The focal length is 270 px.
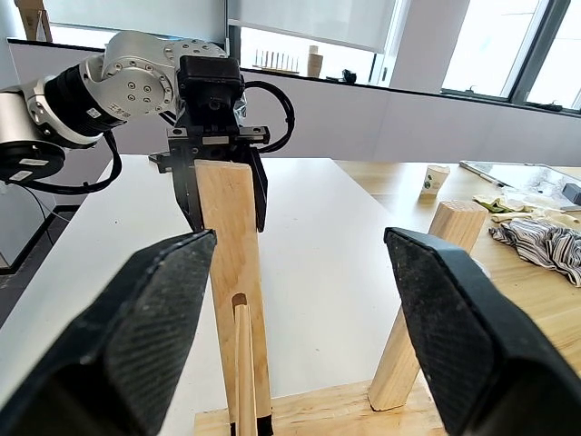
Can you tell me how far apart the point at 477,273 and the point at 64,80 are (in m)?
0.359

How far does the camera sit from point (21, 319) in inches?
13.27

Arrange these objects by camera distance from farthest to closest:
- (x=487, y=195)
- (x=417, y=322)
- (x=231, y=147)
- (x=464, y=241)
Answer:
(x=487, y=195), (x=231, y=147), (x=464, y=241), (x=417, y=322)

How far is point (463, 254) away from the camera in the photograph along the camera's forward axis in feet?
0.229

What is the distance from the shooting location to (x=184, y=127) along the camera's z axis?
209 millimetres

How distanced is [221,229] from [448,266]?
0.132m

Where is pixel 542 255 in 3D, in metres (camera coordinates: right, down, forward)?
(0.470, 0.053, 0.524)

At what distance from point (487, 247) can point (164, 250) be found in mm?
633

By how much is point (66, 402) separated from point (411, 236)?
0.288 feet

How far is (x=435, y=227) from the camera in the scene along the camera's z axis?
17.1 centimetres

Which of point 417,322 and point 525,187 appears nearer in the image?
point 417,322

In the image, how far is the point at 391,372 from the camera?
0.758 ft

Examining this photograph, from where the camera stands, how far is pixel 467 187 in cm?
82.8

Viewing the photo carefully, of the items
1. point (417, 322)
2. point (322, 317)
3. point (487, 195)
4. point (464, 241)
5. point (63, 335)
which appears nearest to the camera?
point (63, 335)

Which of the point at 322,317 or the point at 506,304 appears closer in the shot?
the point at 506,304

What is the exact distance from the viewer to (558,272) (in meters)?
0.492

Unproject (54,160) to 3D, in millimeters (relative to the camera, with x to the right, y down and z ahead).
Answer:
(-254, -71, 288)

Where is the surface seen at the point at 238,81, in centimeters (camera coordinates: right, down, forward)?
(-4.1, -10.3, 19.5)

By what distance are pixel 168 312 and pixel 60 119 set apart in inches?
12.37

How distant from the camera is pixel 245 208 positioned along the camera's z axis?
0.561 ft

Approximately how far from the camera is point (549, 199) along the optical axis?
2.487 ft

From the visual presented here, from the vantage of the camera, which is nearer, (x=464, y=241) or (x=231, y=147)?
(x=464, y=241)

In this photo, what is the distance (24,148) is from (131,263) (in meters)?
0.311
